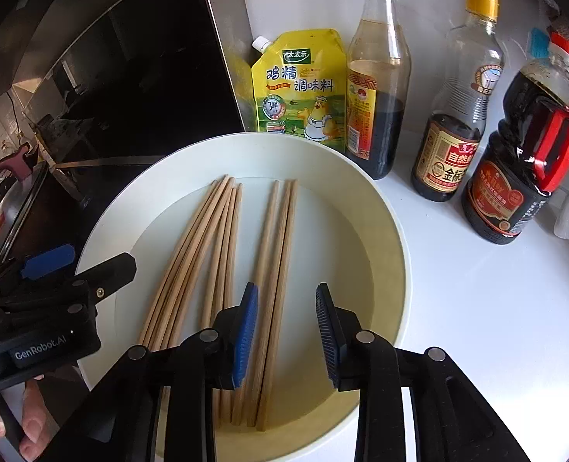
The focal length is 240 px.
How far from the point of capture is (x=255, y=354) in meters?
0.167

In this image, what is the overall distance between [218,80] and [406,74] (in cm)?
20.2

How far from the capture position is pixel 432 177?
23.0cm

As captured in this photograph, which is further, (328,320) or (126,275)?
(126,275)

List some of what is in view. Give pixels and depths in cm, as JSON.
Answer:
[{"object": "white bowl", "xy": [394, 244], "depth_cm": 15.2}, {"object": "separate chopsticks", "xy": [281, 267], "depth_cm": 20.4}]

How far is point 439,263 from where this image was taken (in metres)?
0.211

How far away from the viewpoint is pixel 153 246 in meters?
0.239

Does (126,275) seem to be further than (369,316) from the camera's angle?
No

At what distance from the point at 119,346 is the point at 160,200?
17.3 centimetres

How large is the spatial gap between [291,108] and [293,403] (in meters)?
0.325

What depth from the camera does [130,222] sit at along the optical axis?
0.767 ft

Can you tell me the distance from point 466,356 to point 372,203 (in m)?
0.177

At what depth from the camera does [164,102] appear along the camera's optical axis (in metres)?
0.270

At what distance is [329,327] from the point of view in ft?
0.274

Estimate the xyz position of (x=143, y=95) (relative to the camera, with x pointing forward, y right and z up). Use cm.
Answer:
(26.4, -20.7, 20.1)

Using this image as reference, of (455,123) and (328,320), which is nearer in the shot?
(328,320)

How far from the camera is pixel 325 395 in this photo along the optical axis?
143 mm

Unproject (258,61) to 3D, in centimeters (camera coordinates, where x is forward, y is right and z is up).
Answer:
(25.5, -3.5, 22.3)
